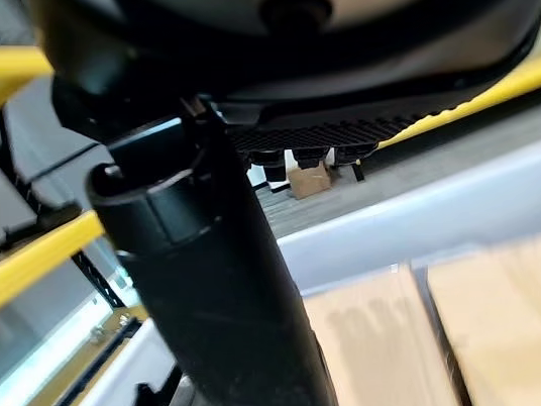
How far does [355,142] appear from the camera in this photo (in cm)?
8.2

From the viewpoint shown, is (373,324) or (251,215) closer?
(251,215)

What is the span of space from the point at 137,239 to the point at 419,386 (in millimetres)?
266

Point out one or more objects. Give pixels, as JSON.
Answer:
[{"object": "cardboard boxes", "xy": [398, 378]}]

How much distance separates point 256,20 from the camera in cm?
4.9

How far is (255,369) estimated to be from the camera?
0.077m

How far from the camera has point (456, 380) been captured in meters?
0.227

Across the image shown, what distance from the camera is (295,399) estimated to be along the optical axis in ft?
0.271

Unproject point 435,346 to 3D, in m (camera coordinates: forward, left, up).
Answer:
(0.259, -0.145, -0.126)

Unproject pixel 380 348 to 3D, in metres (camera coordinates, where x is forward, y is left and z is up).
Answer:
(0.279, -0.104, -0.138)

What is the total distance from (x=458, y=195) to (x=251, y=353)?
32.6cm

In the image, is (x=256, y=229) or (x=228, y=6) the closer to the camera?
(x=228, y=6)

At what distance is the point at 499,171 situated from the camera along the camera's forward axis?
308 millimetres

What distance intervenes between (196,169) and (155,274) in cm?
2.4

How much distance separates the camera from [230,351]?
74 millimetres

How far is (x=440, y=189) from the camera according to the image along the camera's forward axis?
0.330 m

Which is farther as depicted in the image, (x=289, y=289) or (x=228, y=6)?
(x=289, y=289)
